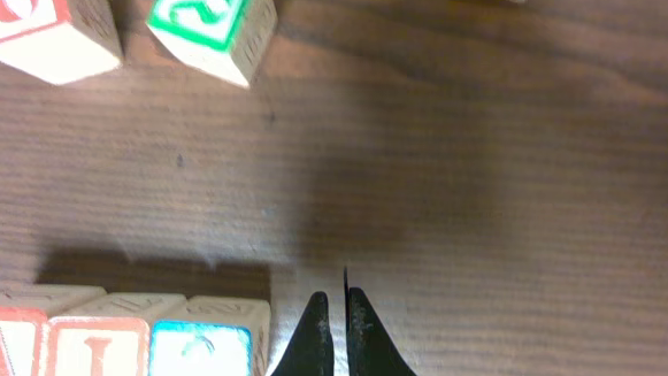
the green cube @ (213, 16) camera range:
11.2 centimeters
the surface at (593, 183) depth:
13.9 centimeters
nearest pick (the surface at (210, 37), the surface at (115, 8)):
the surface at (210, 37)
